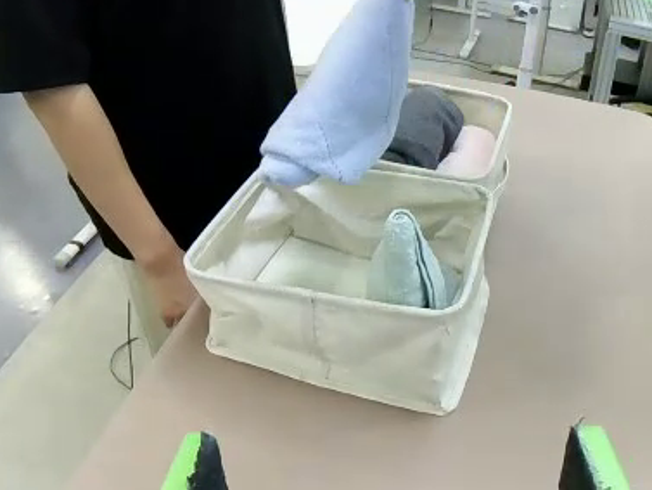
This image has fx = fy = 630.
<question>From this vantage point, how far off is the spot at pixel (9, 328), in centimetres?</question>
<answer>194.9 centimetres.</answer>
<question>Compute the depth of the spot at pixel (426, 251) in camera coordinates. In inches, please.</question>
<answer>21.5 inches.</answer>
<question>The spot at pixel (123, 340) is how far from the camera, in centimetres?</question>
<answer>188.0 centimetres.</answer>
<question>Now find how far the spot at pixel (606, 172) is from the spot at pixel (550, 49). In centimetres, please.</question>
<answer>298.7 centimetres.</answer>
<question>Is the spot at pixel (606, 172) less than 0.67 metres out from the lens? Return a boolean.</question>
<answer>False</answer>
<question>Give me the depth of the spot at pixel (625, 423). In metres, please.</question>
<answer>0.574 metres.</answer>
